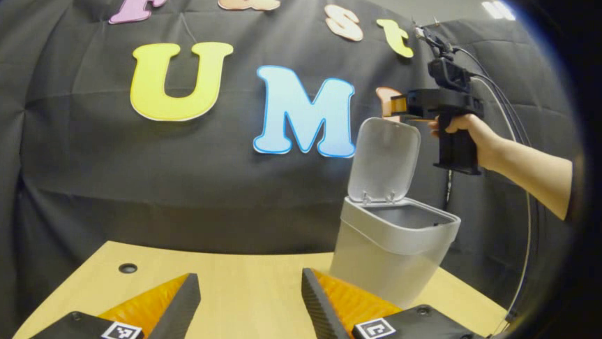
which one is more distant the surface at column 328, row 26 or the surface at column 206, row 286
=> the surface at column 328, row 26
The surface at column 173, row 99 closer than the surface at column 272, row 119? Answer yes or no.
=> yes
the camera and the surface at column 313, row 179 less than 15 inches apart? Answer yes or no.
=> no
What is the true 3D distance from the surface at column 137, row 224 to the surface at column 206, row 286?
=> 14.1 inches
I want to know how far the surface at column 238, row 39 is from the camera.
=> 25.8 inches
